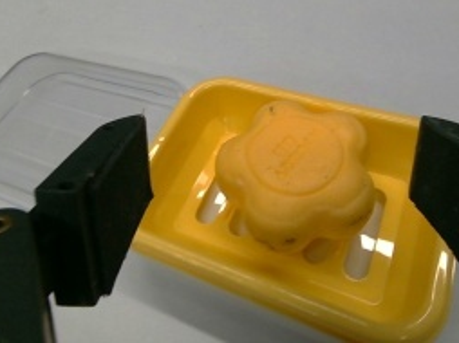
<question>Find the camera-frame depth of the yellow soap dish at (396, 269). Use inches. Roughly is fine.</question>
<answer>6 inches</answer>
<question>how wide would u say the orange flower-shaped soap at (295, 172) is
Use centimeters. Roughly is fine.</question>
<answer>6 centimeters</answer>
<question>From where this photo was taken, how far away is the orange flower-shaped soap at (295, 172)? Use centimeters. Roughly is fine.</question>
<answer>15 centimeters</answer>
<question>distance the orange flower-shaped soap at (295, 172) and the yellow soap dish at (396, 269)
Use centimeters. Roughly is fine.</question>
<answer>6 centimeters</answer>
